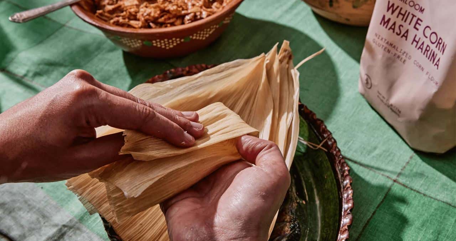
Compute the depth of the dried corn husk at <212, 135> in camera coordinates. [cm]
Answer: 46.7
